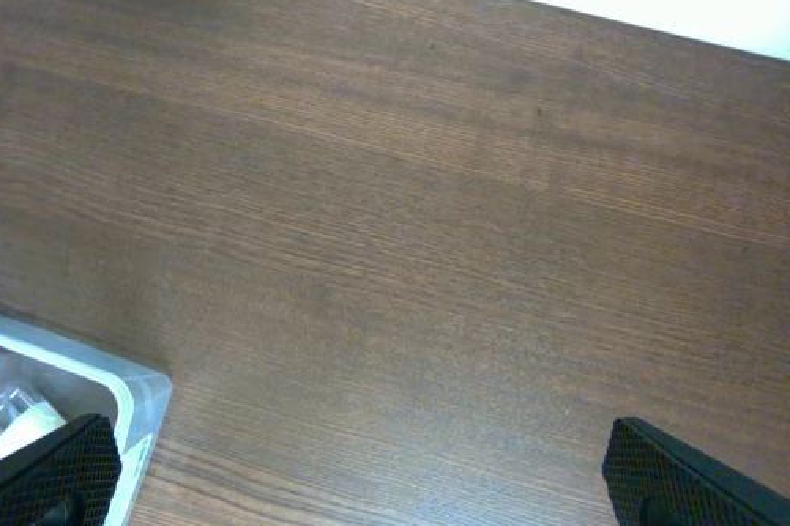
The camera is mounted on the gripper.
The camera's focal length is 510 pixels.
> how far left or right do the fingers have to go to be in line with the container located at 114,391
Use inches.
5.0 in left.
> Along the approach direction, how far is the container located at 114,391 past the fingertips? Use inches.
~5.5 in.
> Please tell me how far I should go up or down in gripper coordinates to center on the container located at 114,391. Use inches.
4.1 in down.
